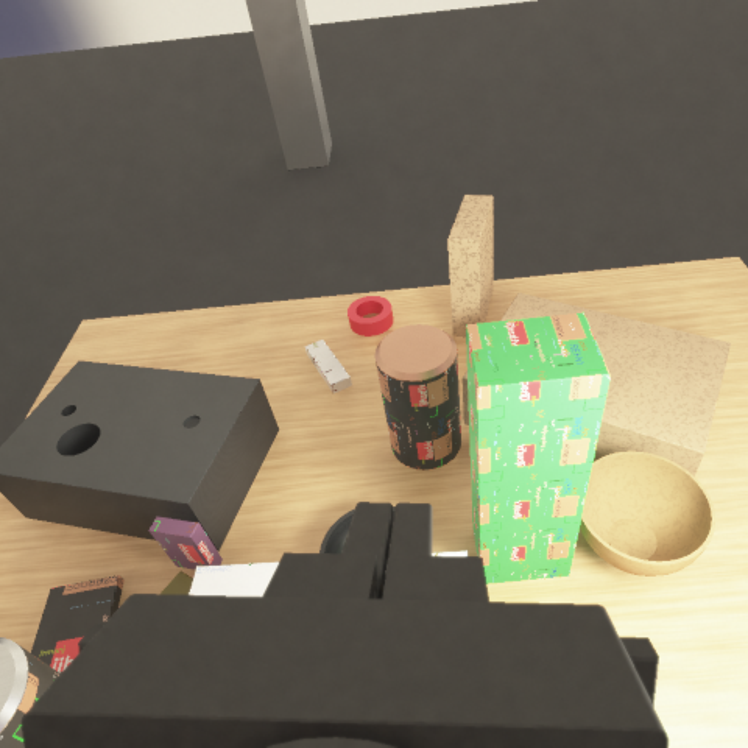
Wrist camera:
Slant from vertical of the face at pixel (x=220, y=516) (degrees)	0
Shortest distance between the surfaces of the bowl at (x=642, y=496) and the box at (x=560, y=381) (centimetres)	0.8
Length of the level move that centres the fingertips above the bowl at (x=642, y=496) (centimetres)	21.0
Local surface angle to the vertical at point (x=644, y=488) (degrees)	33
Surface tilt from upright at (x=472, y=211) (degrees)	90
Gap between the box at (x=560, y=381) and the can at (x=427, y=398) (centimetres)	6.3
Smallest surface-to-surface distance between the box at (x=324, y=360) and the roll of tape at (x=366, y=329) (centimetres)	4.0
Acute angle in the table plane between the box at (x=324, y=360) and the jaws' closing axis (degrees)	59
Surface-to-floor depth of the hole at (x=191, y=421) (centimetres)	0.4
